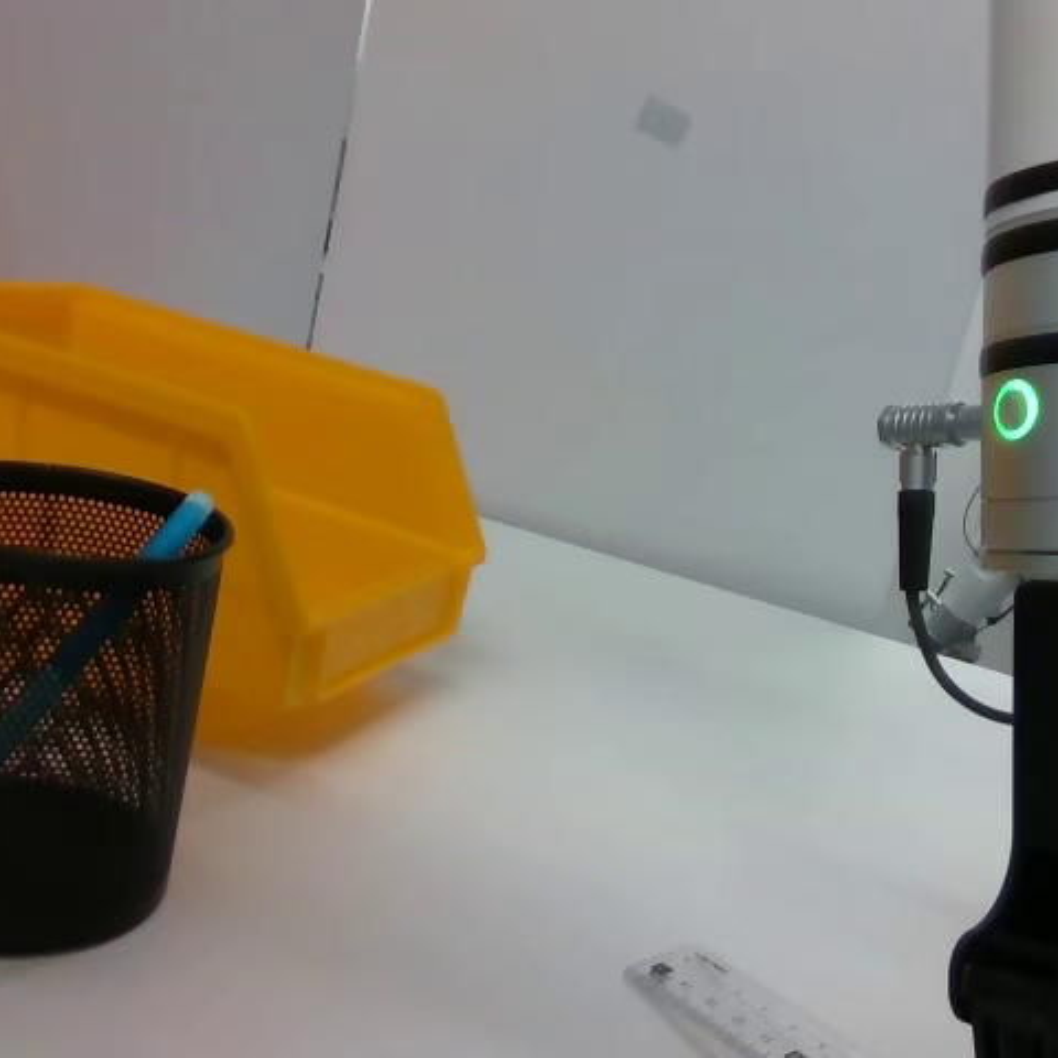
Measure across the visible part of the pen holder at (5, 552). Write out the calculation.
Real size ≈ 13.1 cm
Opposite edges: (58, 468), (58, 948)
Size in pixels = 948 - 468 = 480 px
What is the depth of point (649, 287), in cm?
83.8
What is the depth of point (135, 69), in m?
0.657
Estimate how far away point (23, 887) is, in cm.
33.0
